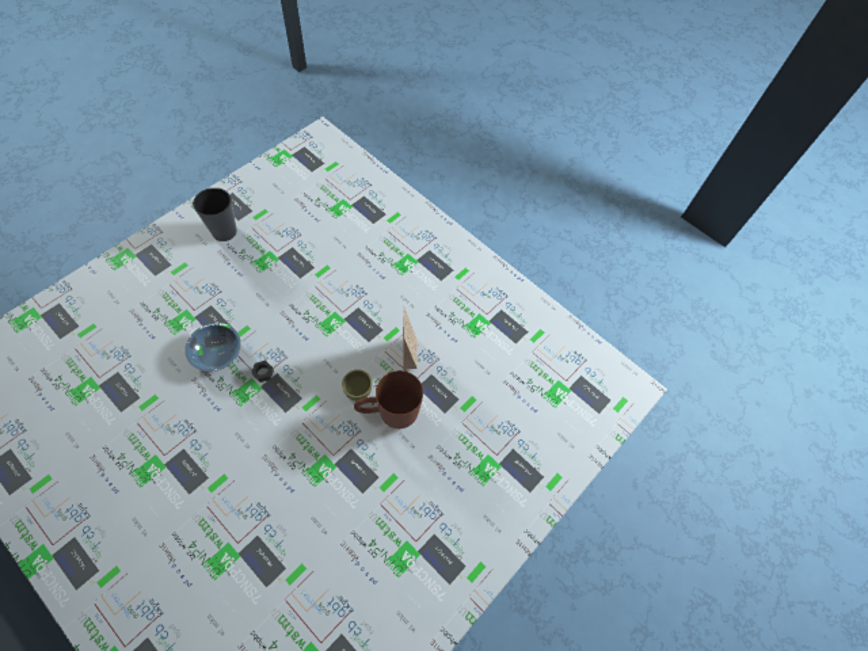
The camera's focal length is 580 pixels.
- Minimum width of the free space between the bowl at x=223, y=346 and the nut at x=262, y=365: 3.3 centimeters
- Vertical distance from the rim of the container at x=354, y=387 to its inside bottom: 2.0 centimeters
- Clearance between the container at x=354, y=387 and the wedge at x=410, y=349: 6.3 centimeters
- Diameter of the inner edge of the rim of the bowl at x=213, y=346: 8.7 centimeters
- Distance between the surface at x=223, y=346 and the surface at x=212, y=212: 28.8 centimeters
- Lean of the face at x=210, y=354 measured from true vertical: 90°
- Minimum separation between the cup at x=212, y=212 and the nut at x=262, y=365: 28.8 centimeters
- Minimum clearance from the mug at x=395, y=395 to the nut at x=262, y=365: 16.9 centimeters
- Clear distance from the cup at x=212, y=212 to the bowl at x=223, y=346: 19.6 centimeters
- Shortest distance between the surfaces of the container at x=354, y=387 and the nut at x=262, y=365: 12.8 centimeters
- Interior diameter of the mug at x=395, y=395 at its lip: 7.6 centimeters
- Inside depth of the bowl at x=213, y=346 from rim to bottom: 1.8 centimeters
